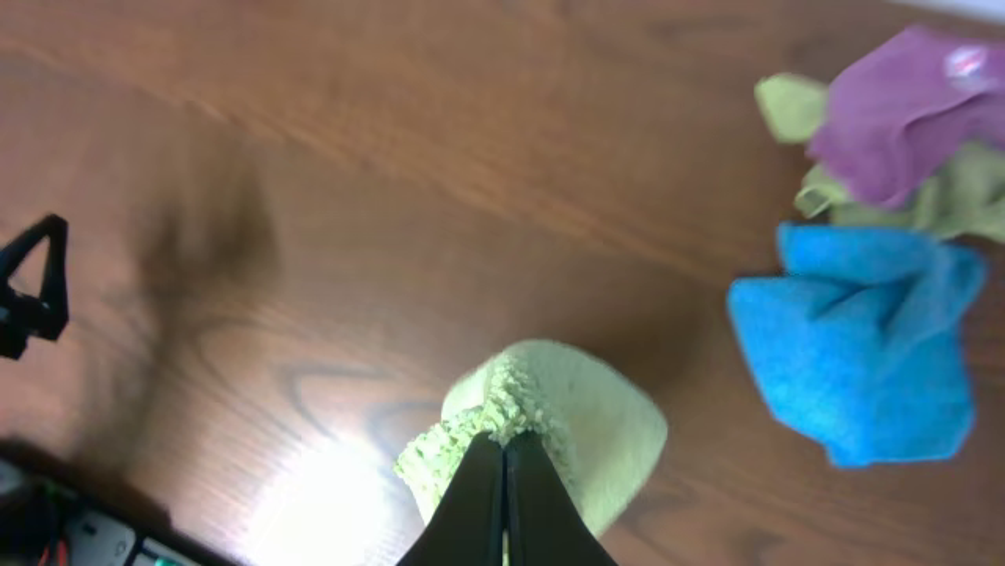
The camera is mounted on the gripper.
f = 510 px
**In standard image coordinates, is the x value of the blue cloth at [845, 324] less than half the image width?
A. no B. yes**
A

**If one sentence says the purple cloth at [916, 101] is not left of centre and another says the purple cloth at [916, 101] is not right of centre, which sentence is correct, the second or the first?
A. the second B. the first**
B

